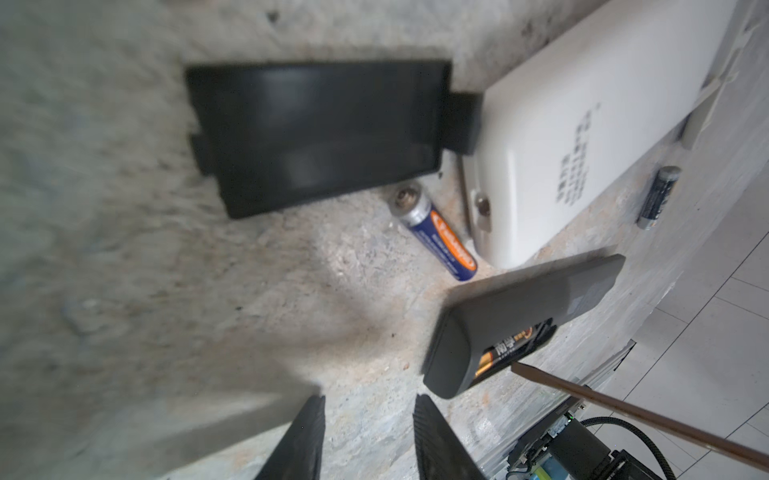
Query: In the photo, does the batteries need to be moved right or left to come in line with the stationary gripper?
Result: Left.
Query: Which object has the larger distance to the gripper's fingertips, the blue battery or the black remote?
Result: The black remote.
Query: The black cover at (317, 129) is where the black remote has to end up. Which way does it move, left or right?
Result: Left.
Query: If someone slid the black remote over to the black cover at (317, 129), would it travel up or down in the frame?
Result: Up.
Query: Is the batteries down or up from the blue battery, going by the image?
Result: Down.
